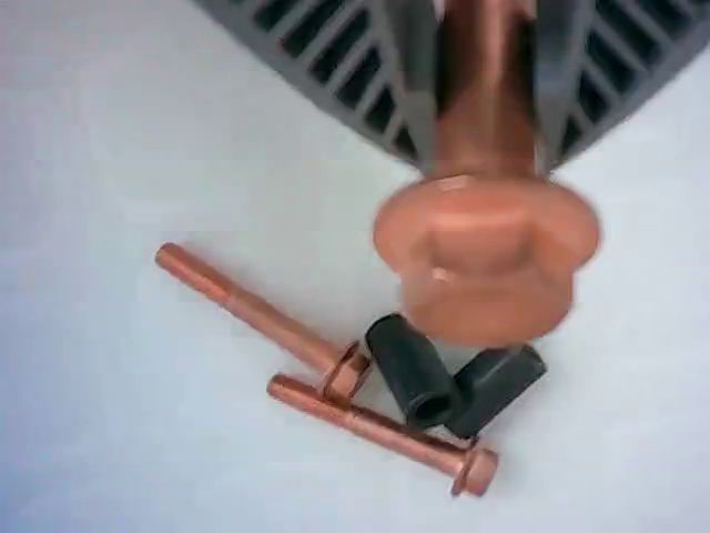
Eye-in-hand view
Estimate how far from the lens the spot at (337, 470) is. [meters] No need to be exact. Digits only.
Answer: 0.31
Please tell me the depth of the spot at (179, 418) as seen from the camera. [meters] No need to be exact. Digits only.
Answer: 0.31
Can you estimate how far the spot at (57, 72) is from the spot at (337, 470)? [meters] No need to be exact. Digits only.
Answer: 0.34
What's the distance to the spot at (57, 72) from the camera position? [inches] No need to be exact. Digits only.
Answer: 14
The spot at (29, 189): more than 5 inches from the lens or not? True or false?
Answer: true
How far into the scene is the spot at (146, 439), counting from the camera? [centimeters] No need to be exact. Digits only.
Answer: 30
